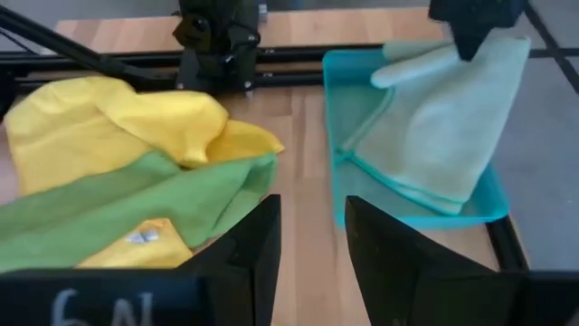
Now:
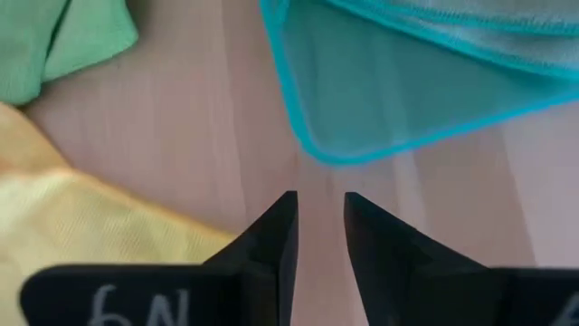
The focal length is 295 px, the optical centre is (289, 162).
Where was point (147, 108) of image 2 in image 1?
hidden
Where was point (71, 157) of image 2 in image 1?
hidden
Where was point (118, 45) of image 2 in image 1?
hidden
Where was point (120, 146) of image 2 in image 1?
hidden
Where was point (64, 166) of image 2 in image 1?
hidden
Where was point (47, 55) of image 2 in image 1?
[214, 227]
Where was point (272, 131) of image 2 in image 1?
[315, 281]
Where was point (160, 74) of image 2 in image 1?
hidden
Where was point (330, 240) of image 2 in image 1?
out of view
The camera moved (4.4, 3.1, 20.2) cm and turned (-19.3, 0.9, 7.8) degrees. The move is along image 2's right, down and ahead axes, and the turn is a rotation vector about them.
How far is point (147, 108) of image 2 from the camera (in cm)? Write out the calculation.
Same point in image 1: hidden, so can't triangulate
Depth by eye ≈ 17.6 cm
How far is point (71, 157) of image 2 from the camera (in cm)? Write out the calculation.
Same point in image 1: hidden, so can't triangulate
Depth by eye ≈ 17.4 cm
